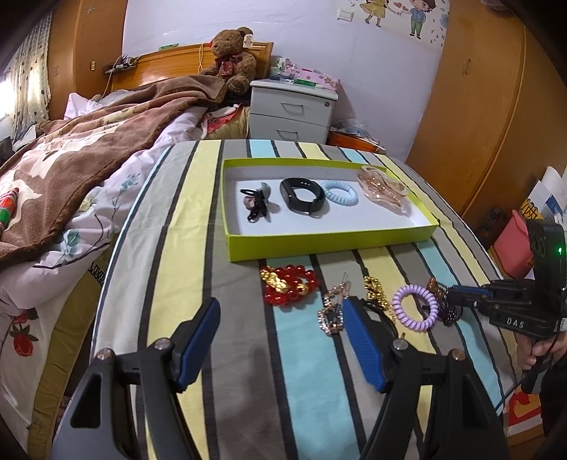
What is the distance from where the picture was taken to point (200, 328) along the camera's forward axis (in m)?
0.085

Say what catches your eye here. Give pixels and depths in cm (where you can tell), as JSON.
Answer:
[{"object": "black hair clip", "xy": [256, 205], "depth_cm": 24.5}, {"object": "black wristband", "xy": [301, 198]}, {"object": "blue coil tie", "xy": [340, 193]}, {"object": "striped cover", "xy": [312, 372], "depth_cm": 14.2}]

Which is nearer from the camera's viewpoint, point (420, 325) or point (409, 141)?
point (420, 325)

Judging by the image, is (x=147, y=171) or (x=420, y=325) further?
(x=147, y=171)

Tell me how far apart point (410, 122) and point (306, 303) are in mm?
1550

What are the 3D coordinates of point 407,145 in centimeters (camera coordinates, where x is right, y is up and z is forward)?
(90.0, 69.7, 124.2)

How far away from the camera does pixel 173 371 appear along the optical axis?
0.061m

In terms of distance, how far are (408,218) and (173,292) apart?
0.333 metres

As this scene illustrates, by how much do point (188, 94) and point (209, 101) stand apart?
0.113 m

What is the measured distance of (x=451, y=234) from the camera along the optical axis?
0.299m

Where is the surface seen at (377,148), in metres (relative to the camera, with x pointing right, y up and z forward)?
(0.587, 0.577, 1.141)

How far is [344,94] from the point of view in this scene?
3.669 ft

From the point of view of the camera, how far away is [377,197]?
299mm

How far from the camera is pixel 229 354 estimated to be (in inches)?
5.65

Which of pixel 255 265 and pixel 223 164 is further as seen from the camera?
pixel 223 164

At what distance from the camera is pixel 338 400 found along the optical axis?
127mm

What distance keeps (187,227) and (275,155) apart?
0.234 m

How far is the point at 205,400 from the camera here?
0.378 feet
